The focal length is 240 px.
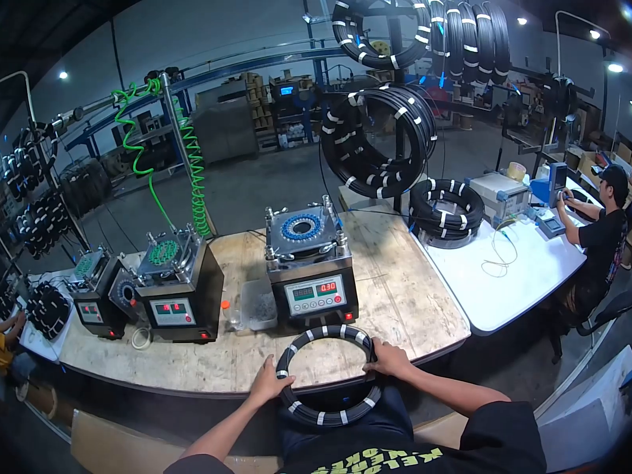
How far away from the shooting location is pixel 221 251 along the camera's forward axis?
1.060m

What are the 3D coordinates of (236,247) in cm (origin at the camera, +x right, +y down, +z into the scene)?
(-35.9, 4.9, 106.4)

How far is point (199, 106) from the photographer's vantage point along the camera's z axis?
3.752m

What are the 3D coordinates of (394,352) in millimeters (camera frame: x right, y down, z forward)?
(189, 284, 522)

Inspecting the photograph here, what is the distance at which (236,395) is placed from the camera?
1.876ft

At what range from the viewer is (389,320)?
2.274ft

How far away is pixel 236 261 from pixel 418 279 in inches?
28.52

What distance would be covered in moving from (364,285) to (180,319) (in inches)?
24.34

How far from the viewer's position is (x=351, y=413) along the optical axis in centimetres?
47.5

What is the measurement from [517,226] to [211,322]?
141.0 centimetres

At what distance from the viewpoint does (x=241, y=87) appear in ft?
12.373

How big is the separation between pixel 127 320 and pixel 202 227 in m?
0.591

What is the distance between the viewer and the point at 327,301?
64.1 centimetres

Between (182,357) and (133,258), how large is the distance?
550 mm

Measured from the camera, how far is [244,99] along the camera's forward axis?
11.735ft

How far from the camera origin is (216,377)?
605 mm

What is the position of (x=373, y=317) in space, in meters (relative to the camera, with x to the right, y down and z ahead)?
(0.176, 0.251, 0.712)

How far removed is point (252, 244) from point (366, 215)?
0.531 meters
